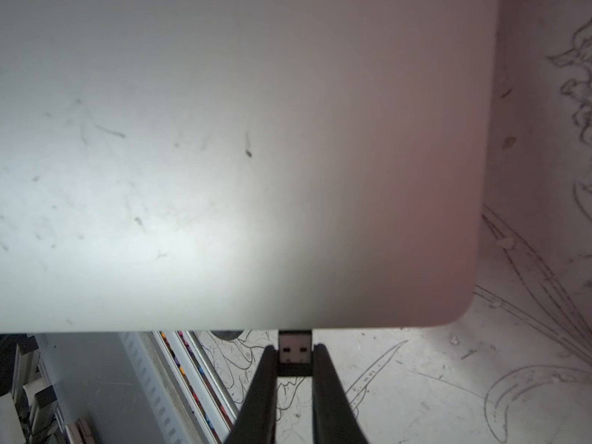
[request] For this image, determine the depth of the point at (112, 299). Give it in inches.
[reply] 3 in.
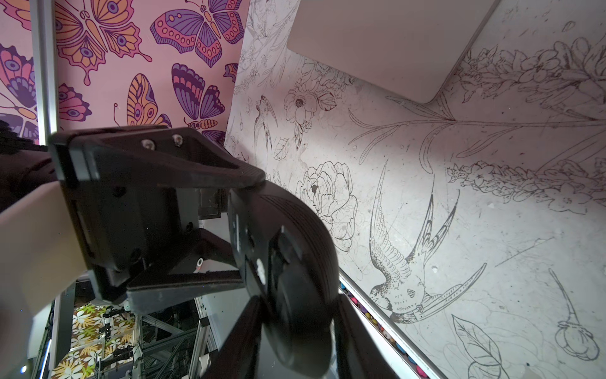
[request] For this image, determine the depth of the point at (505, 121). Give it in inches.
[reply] 7 in.
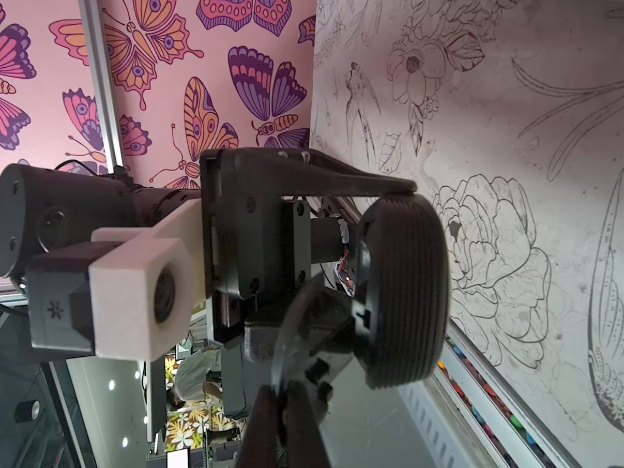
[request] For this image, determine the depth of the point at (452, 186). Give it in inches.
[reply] 12 in.
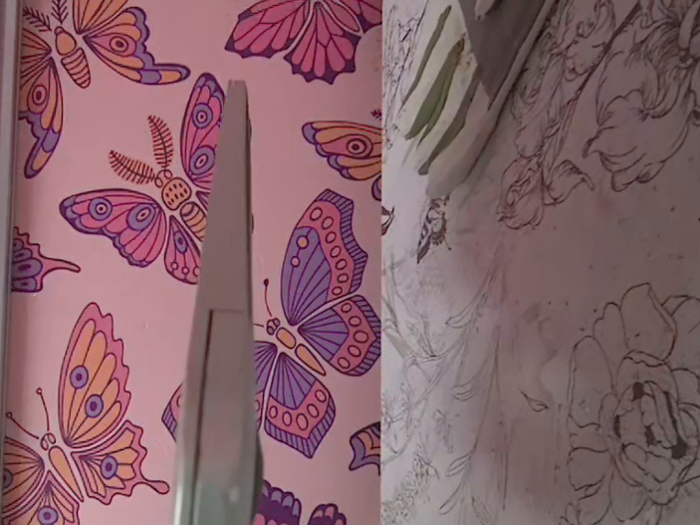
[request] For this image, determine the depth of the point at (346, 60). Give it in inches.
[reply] 31 in.
